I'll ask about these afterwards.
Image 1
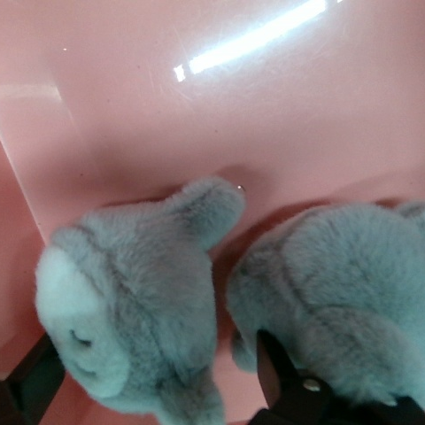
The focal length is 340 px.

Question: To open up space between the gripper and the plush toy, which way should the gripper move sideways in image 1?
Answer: left

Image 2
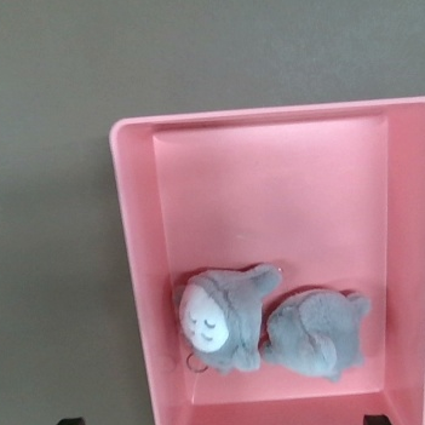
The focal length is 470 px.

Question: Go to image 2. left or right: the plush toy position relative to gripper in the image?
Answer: right

